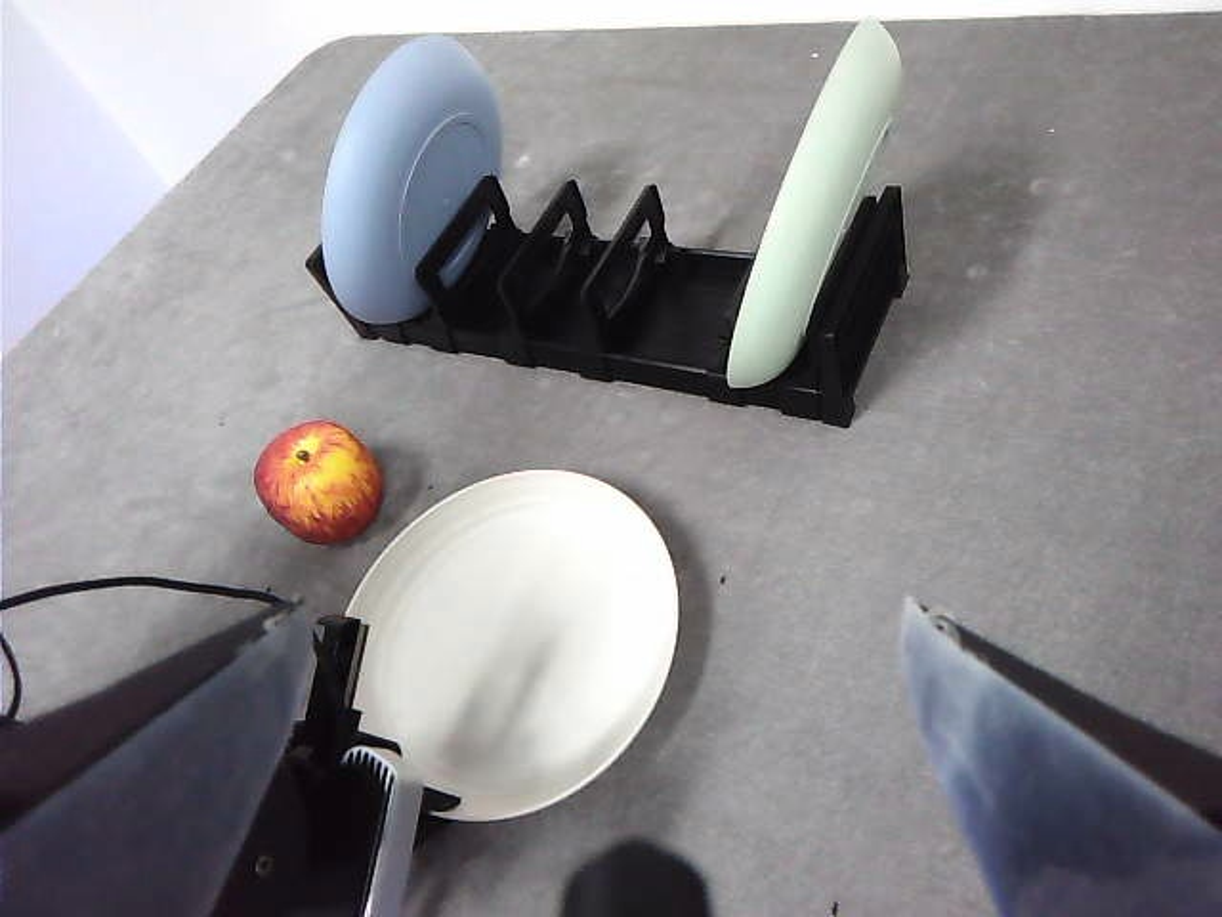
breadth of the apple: 3.1 inches.
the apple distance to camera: 20.6 inches.
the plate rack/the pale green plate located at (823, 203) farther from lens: The plate rack.
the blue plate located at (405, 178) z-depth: 20.8 inches.
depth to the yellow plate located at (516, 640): 19.0 inches.
